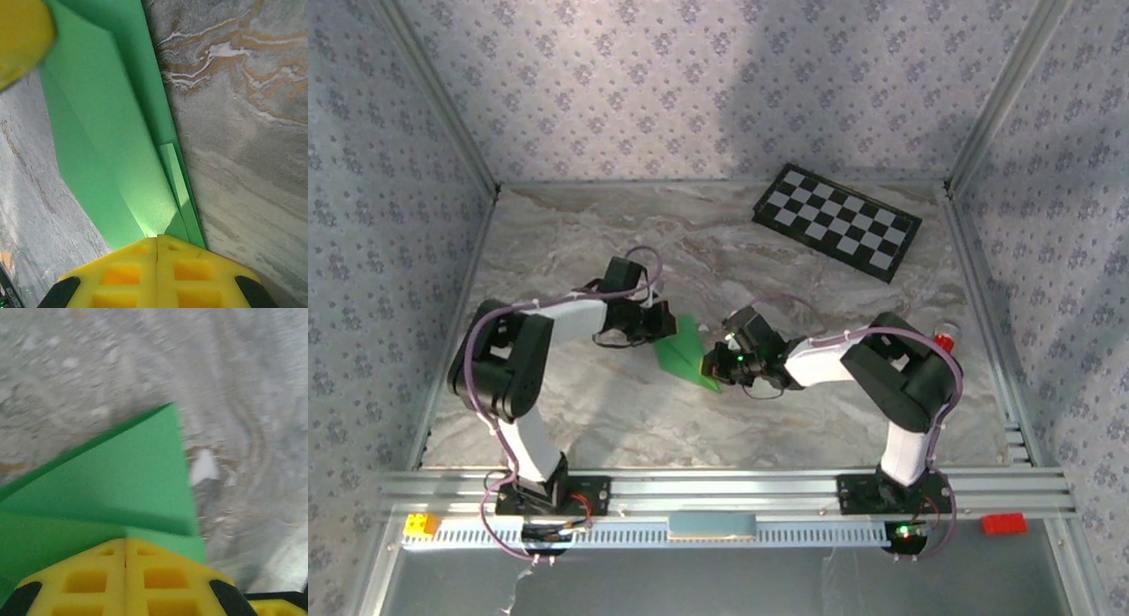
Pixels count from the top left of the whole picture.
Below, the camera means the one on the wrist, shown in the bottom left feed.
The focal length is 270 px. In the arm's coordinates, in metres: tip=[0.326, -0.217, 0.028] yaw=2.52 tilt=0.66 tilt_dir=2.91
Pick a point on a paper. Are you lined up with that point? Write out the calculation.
Paper: pixel (102, 487)
Going straight down, the gripper lands at: (104, 538)
Offset right in the picture ≈ -0.003 m
Offset up in the picture ≈ 0.023 m
Picture right, in the arm's axes = (cos(yaw), sin(yaw)) = (cos(2.52), sin(2.52)) = (-0.813, 0.582)
Picture up, in the arm's axes = (-sin(yaw), cos(yaw)) = (-0.582, -0.813)
Move = offset right × picture right + offset up × picture up = -0.003 × (-0.813, 0.582) + 0.023 × (-0.582, -0.813) = (-0.011, -0.020) m
Target = tip + move = (0.326, -0.217) + (-0.011, -0.020) = (0.315, -0.237) m
Distance to move = √((-0.011)² + (-0.020)²) = 0.023 m
Lined up (within 0.02 m)? 0.023 ≥ 0.02, so no
